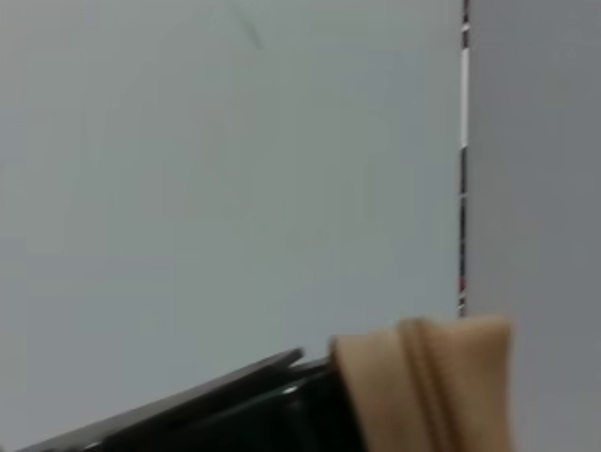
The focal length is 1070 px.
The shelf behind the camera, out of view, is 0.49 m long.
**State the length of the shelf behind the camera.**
0.49 m

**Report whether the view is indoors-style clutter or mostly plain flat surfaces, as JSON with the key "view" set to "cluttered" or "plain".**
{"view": "plain"}

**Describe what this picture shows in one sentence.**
A black device and a blurry tan piece with a ridged band poke up from the bottom edge in front of plain grey panels split by a narrow vertical gap.

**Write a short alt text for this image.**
Close-up of a tan, ridged piece beside a dark device against pale grey panels.

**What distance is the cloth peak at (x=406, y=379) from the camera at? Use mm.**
In this image, the depth of the cloth peak at (x=406, y=379) is roughly 206 millimeters.

